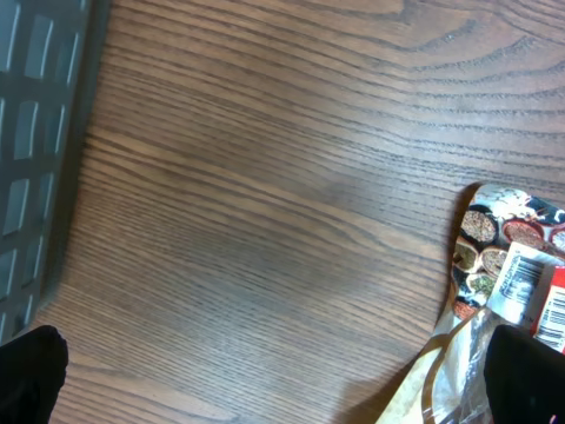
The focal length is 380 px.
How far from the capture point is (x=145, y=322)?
260mm

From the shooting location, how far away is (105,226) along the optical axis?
25.0 cm

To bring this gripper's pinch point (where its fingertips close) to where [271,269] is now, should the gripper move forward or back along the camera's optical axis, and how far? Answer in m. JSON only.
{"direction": "forward", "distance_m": 0.150}

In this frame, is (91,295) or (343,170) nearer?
(343,170)

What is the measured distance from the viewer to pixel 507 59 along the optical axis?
214mm

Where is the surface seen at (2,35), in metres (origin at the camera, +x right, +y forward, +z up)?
(-0.113, 0.149, 0.071)

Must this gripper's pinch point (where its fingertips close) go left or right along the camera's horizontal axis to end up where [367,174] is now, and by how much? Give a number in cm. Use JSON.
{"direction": "right", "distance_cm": 5.5}

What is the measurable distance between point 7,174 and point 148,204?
3.40 inches

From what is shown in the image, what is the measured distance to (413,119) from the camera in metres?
0.223

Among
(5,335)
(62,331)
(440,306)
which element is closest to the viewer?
(5,335)

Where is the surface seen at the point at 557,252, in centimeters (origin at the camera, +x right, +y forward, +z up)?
(14.4, 20.4, -2.1)

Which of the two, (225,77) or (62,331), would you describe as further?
(62,331)

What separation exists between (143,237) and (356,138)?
0.491ft

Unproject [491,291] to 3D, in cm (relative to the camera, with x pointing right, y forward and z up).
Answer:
(11.5, 21.3, -4.4)

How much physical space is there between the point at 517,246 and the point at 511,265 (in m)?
0.011

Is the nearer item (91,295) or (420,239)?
(420,239)

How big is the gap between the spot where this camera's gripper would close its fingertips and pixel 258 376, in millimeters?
183

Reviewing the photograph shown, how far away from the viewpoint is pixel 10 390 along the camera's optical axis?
7.7 cm

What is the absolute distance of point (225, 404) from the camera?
266 mm

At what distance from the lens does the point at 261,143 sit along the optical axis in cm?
23.2

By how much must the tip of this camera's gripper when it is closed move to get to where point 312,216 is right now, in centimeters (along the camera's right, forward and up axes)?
(2.3, 14.2, 3.1)

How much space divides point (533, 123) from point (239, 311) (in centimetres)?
20.8

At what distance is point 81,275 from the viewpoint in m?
0.258

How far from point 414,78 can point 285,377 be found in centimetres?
20.5

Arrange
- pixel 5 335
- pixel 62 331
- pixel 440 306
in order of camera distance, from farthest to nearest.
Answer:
pixel 62 331
pixel 440 306
pixel 5 335

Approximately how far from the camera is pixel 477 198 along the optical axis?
213mm

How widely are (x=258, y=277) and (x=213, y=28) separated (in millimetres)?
154
